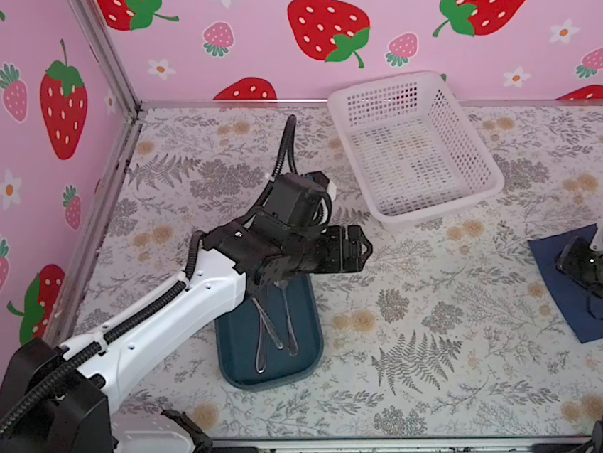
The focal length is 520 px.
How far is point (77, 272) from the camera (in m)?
1.016
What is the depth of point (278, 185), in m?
0.642
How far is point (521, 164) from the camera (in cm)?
113.2
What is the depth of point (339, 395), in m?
0.831
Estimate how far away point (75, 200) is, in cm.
103.9
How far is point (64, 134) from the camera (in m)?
1.005
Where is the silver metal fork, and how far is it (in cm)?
(265, 328), 89.1 cm
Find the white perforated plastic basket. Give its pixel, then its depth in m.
(414, 154), 1.138 m
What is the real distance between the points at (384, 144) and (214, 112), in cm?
41.3
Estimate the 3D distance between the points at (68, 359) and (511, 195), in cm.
85.8
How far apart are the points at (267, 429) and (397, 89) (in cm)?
71.0
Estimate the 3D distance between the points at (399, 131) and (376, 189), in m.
0.173
